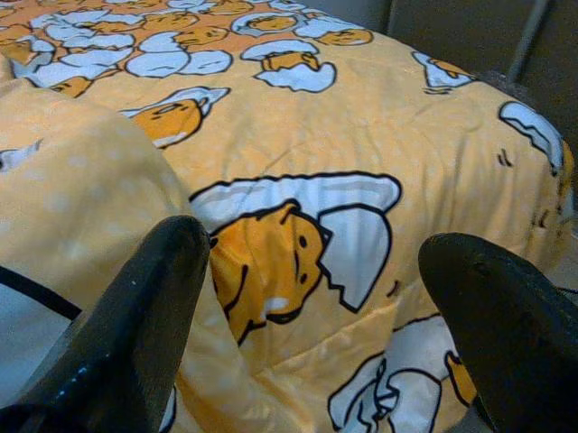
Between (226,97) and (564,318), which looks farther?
(226,97)

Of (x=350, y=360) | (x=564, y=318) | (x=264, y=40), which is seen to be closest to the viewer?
(x=564, y=318)

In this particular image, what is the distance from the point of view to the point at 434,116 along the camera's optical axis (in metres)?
0.485

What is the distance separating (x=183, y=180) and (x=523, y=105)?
1.584 ft

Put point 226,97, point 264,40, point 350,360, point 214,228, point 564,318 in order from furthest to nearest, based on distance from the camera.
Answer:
point 264,40, point 226,97, point 350,360, point 214,228, point 564,318

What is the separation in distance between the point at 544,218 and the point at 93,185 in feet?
1.841

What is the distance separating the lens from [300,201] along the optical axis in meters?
0.382

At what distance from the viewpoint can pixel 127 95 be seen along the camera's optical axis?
54.0 cm

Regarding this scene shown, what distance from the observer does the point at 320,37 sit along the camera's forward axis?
725 millimetres

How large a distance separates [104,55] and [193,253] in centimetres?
75.6

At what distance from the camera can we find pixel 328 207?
38.7 centimetres

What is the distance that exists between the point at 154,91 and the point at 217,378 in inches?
16.60

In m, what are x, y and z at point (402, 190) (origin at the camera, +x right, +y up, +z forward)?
(0.125, 0.027, 0.409)

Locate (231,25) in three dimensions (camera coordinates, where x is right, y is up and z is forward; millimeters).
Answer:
(-132, 426, 819)

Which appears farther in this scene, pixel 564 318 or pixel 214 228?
pixel 214 228

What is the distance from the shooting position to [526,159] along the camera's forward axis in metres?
0.471

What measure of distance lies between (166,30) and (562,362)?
0.928m

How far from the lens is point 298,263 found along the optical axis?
14.61 inches

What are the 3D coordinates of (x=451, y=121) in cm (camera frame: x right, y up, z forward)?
(21.1, 12.3, 48.0)

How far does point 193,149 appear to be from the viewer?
1.389 ft

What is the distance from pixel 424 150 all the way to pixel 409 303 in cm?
19.1

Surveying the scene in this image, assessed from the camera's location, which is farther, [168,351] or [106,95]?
[106,95]

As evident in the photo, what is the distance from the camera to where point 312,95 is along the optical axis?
1.727 ft
